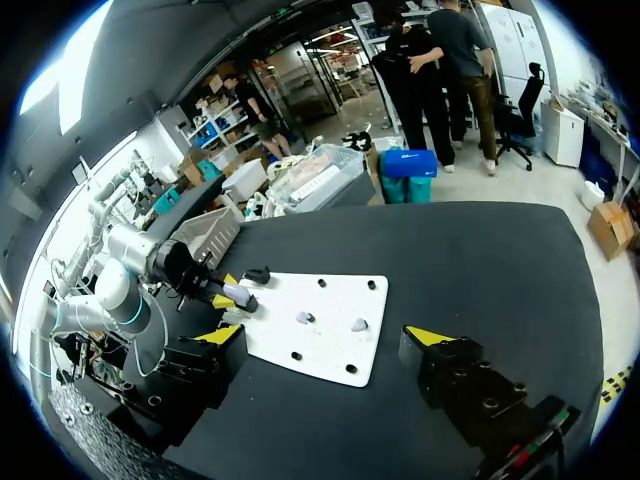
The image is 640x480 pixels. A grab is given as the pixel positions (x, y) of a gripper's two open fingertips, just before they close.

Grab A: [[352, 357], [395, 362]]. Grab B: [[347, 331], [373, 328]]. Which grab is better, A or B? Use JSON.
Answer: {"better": "B", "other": "misses"}

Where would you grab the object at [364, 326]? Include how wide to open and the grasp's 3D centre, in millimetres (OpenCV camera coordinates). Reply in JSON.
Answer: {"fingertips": [[358, 314], [361, 338]], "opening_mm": 35, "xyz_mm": [46, 97, 257]}

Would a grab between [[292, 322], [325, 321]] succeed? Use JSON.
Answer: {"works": true}

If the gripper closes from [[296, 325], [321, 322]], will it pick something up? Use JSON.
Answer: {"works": true}

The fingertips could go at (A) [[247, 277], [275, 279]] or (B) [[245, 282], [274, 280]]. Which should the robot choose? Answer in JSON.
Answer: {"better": "A", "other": "blocked"}

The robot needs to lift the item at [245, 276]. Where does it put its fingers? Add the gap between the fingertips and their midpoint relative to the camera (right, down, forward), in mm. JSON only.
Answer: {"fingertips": [[265, 291], [274, 267]], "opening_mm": 53, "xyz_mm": [-100, 52, 379]}

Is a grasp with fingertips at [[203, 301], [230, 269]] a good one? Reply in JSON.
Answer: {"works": false, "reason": "misses"}

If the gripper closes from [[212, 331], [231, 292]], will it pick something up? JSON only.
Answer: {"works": false, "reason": "finger_hits_object"}

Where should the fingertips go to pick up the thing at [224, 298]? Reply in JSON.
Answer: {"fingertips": [[229, 310], [233, 274]]}

